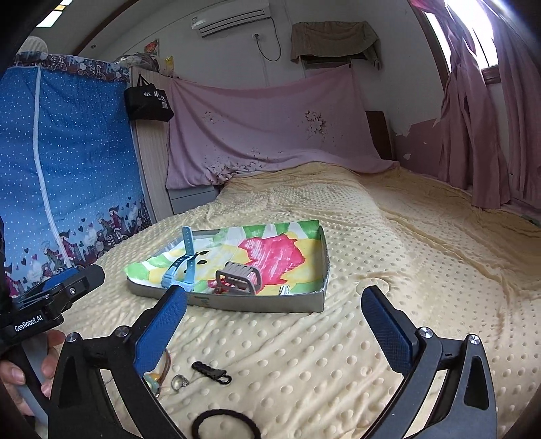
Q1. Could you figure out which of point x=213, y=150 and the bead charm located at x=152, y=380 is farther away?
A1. Point x=213, y=150

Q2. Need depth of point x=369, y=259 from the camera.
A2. About 0.339 metres

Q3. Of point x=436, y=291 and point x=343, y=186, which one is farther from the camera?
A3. Point x=343, y=186

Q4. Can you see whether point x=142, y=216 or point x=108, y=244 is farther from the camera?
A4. Point x=142, y=216

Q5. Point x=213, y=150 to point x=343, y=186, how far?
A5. About 1.110 metres

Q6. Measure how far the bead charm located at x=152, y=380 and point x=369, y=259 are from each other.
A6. About 0.371 metres

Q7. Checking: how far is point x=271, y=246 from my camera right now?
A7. About 0.449 metres

